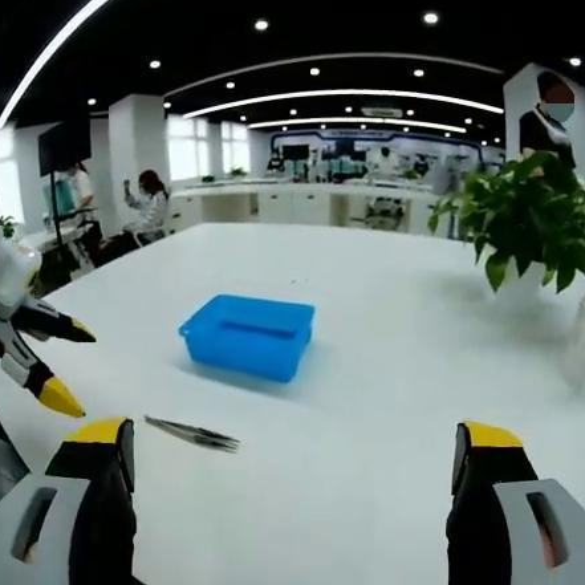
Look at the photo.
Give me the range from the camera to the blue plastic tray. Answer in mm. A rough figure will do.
419 mm
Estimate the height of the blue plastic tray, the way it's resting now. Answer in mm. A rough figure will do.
52 mm
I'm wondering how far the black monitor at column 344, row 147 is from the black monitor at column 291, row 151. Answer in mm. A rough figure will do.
1073 mm
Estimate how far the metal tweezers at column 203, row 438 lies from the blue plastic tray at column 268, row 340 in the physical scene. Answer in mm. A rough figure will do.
189 mm
